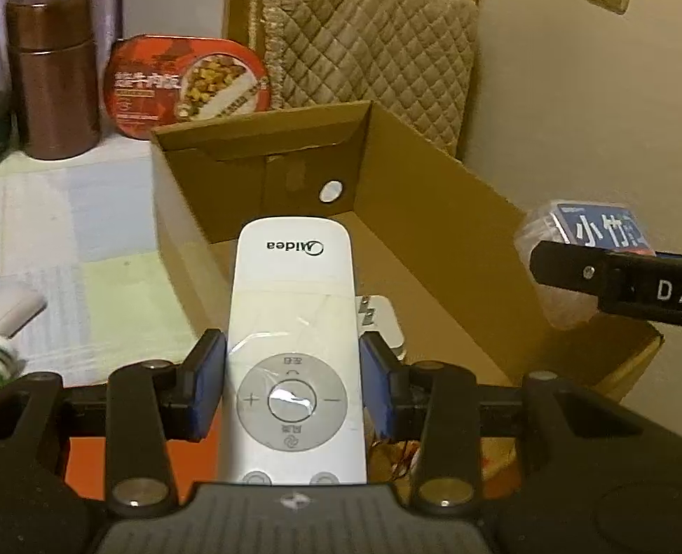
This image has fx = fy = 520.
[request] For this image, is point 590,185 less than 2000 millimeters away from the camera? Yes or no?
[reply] Yes.
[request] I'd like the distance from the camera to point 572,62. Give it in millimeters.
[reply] ~766 millimeters.
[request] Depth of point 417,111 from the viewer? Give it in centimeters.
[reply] ~85.4 centimeters.
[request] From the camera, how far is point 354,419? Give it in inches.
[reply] ~5.6 inches.
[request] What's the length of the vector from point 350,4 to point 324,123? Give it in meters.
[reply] ~0.353 meters.
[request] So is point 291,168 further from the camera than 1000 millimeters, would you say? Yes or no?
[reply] No.
